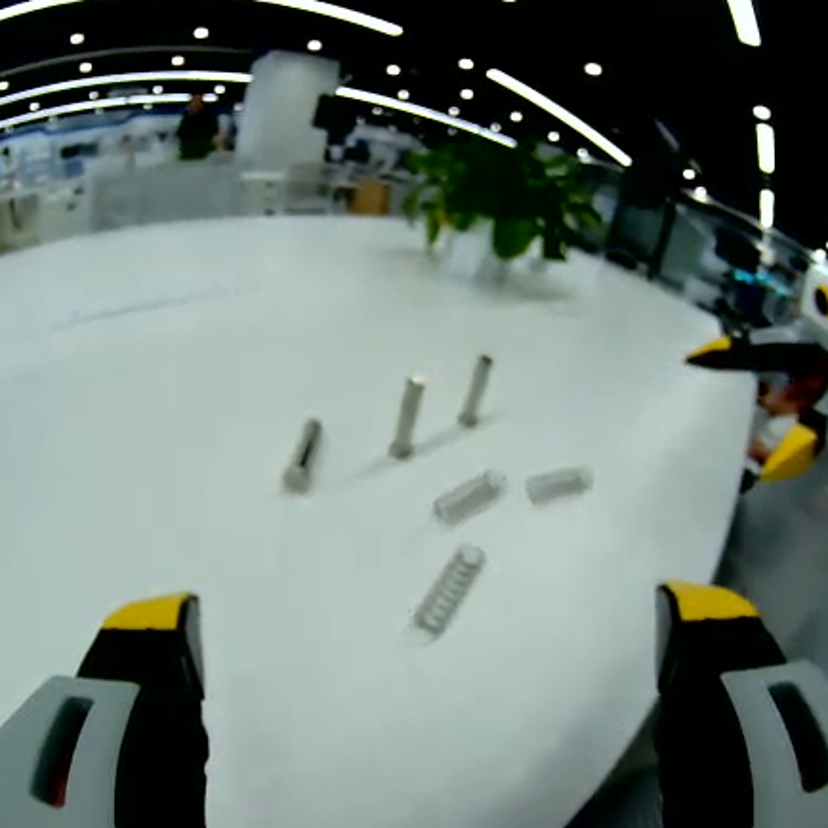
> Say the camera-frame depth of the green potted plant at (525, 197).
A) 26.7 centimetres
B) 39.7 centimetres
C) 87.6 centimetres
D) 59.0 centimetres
D
